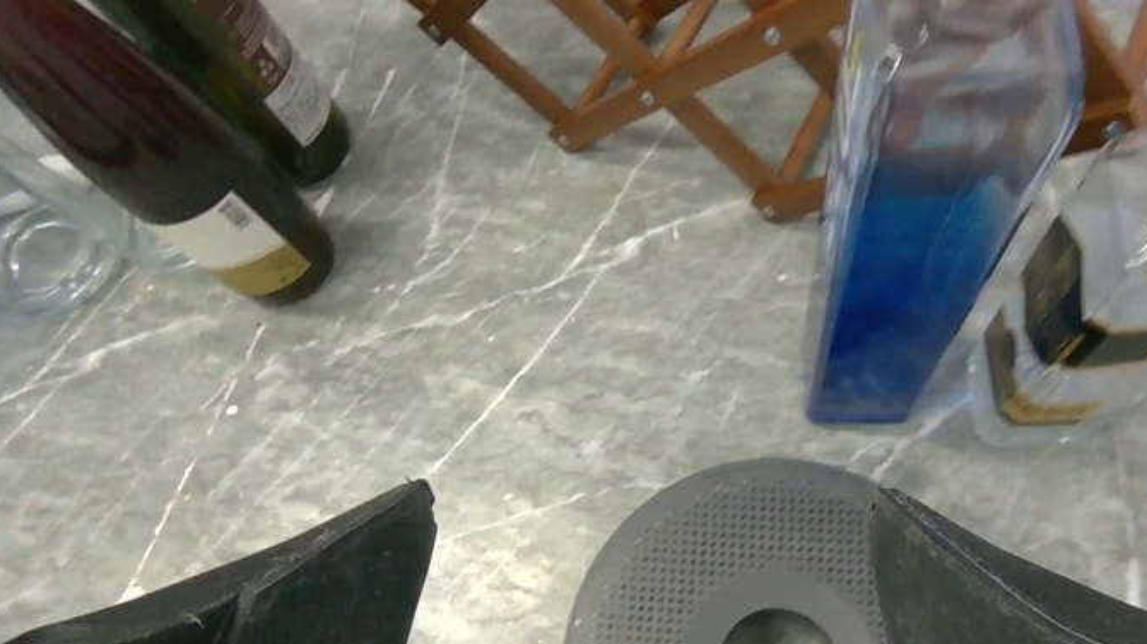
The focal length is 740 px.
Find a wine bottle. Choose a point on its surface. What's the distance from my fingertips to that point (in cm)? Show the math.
Where the fingertips would meet: at (646, 500), depth ≈ 14.9 cm
Wine bottle: at (120, 118), depth ≈ 35.7 cm
Forward = object depth - fingertip depth = 35.7 - 14.9 = 20.8 cm
Right of the fingertips ≈ -26.4 cm
Down from the fingertips ≈ -15.9 cm
Distance = √(forward² + right² + down²) = √(20.8² + (-26.4)² + (-15.9)²) = 37.2 cm
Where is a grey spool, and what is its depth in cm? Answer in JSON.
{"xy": [744, 542], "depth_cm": 35.7}
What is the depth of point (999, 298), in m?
0.455
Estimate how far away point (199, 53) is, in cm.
42.8
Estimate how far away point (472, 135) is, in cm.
54.3
